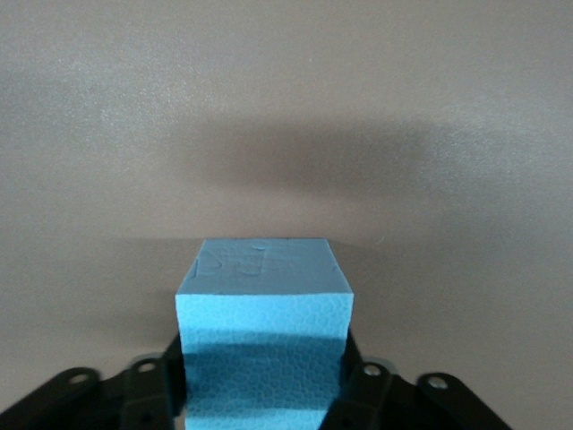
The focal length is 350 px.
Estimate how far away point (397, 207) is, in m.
0.16
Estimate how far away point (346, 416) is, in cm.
8.6
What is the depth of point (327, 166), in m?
0.15
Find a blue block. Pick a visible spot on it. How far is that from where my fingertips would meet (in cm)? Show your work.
Where the fingertips would meet: at (267, 350), depth ≈ 16.4 cm
Blue block: at (263, 305), depth ≈ 11.5 cm
Ahead = object depth - fingertip depth = 11.5 - 16.4 = -4.9 cm
Right of the fingertips ≈ 0.2 cm
Down from the fingertips ≈ -3.4 cm
Total distance = √(ahead² + right² + down²) = √((-4.9)² + 0.2² + (-3.4)²) = 6.0 cm
